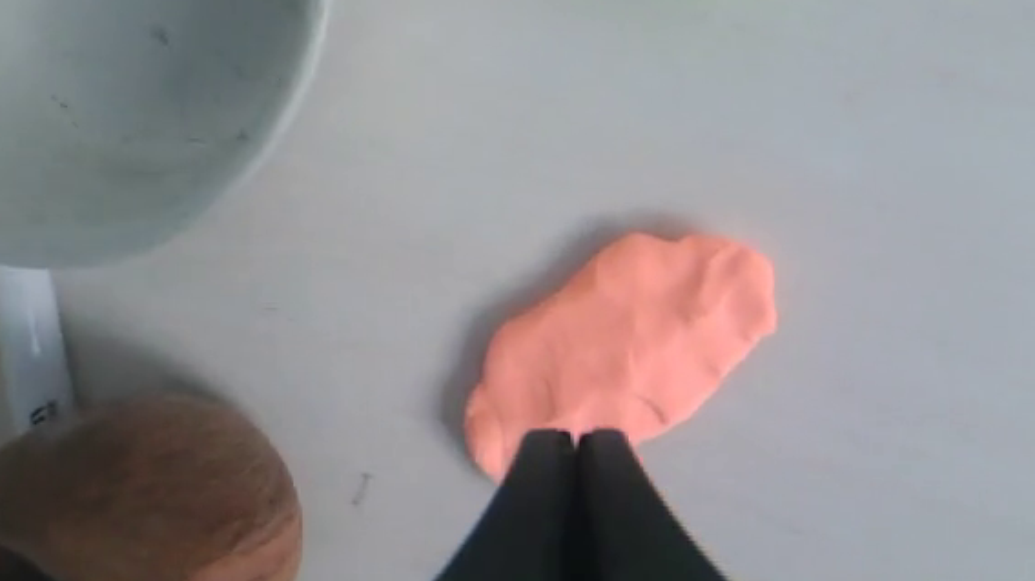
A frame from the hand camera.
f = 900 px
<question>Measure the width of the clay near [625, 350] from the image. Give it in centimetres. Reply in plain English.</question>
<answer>A grasp on the clay near [625, 350] requires a jaw opening of about 4.3 cm.</answer>
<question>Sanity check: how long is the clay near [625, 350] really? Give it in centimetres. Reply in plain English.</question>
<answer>From one end to the other, the clay near [625, 350] is roughly 8.6 cm.</answer>
